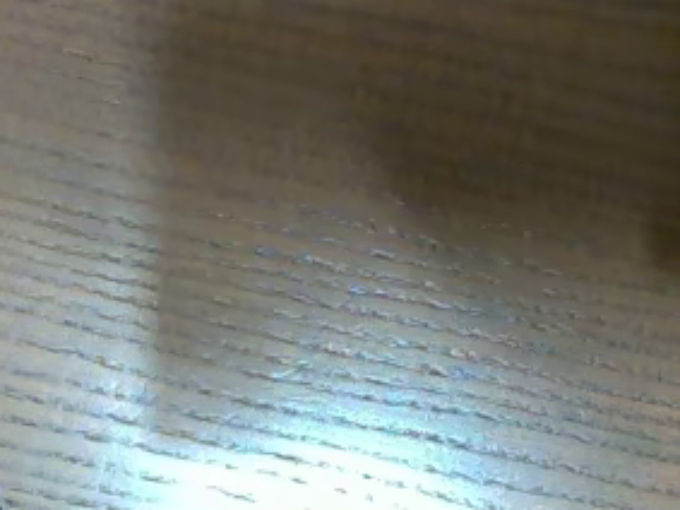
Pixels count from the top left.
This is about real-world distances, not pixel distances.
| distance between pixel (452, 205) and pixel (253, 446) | 2.1 inches |
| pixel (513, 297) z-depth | 5.1 inches |
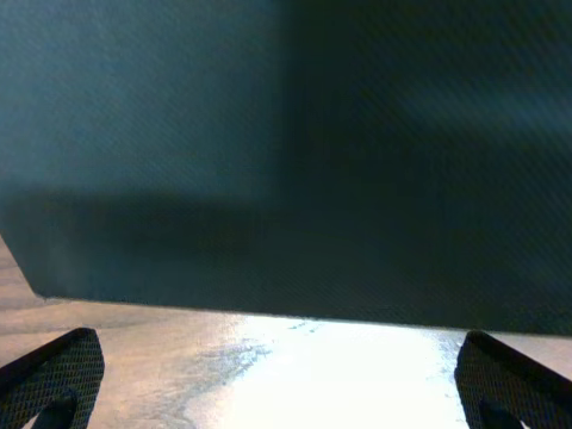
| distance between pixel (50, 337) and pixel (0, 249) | 1.5 inches |
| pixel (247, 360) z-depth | 5.2 inches |
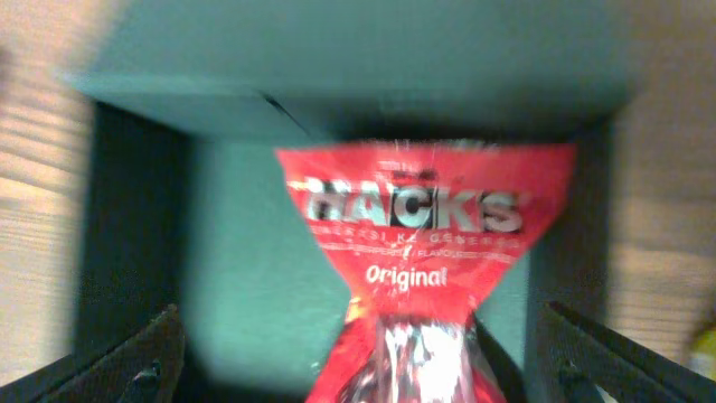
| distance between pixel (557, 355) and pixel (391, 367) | 3.5 inches |
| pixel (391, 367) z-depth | 6.2 inches |
